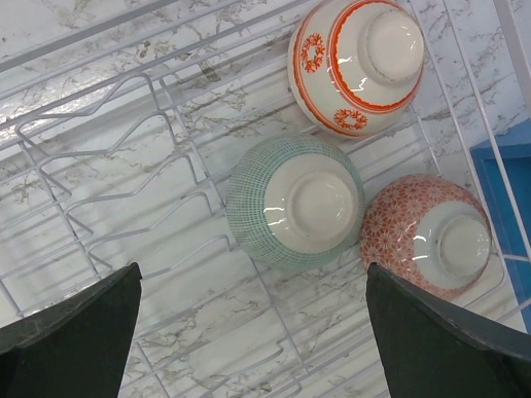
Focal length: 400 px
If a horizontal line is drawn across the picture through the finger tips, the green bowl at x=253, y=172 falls above it.
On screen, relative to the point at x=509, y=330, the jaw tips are higher.
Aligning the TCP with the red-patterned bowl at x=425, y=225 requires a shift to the right.
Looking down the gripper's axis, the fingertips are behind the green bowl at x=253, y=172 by 13.3 centimetres.
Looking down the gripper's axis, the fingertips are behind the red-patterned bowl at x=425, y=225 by 11.6 centimetres.
